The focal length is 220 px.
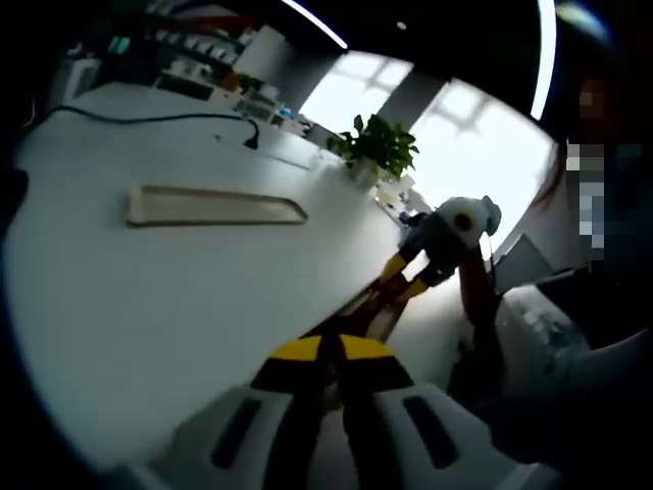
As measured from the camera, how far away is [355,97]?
302.8 centimetres

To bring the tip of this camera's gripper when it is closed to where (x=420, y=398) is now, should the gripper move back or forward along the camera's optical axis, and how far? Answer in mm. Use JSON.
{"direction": "back", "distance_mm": 72}

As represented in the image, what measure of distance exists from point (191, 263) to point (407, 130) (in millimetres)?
3091

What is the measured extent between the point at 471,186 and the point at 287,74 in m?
4.956

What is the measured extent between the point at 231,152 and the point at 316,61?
5.052 meters

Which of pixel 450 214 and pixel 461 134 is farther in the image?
pixel 461 134

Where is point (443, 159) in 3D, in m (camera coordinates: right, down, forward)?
(1.380, -1.045, 2.273)

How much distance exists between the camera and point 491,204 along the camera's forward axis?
23.5 cm

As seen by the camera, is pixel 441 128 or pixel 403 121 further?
pixel 403 121

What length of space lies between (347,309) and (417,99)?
330.0cm

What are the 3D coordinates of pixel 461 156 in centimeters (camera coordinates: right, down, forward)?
(158.0, -106.3, 212.3)

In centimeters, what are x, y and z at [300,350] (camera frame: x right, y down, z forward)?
(-1.5, 5.0, 9.0)

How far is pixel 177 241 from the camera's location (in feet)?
0.477

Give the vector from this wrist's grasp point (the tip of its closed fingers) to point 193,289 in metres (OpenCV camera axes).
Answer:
(-0.097, -0.018, 0.003)

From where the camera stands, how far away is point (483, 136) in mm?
1917

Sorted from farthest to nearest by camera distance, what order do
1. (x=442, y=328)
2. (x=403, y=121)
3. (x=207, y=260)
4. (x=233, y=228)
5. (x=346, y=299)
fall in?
(x=403, y=121), (x=442, y=328), (x=346, y=299), (x=233, y=228), (x=207, y=260)

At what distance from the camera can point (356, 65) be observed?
2993mm

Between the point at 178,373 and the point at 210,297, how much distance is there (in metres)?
0.064

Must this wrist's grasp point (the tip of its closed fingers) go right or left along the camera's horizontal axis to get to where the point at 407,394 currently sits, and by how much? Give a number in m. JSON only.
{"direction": "right", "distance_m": 0.028}

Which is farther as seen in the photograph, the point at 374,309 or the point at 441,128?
the point at 441,128

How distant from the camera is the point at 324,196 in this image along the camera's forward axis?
19.51 inches

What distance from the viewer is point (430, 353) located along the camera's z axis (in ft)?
0.770

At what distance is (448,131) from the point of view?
7.223 ft

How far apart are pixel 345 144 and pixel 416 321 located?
89.8 cm

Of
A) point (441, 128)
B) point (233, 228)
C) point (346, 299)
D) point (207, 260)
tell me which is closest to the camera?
point (207, 260)

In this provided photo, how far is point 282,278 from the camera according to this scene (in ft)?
0.645

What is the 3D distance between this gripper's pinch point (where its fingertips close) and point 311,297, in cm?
7.9
